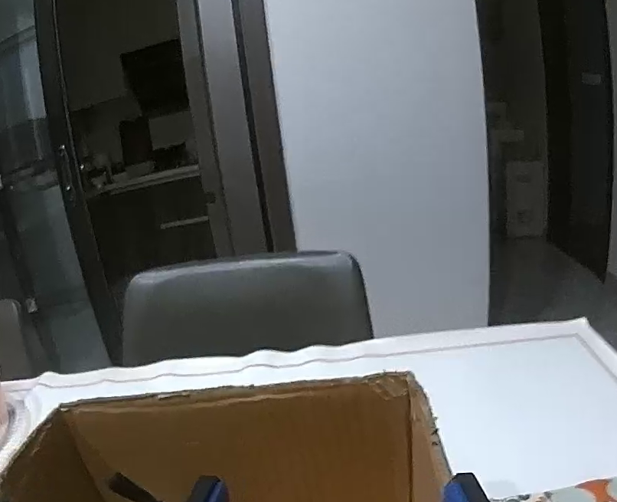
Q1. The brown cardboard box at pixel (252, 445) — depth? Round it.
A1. around 26 cm

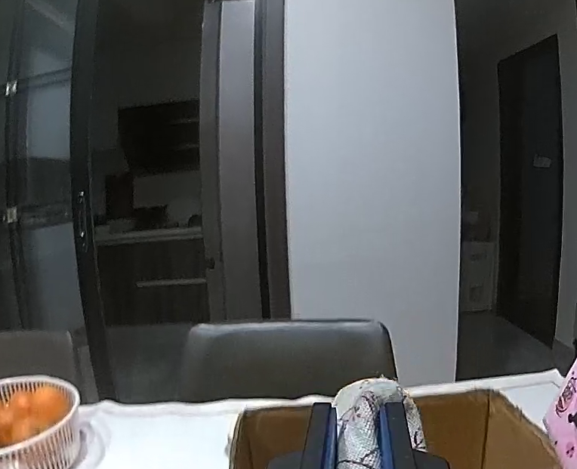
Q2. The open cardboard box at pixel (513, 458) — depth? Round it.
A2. around 32 cm

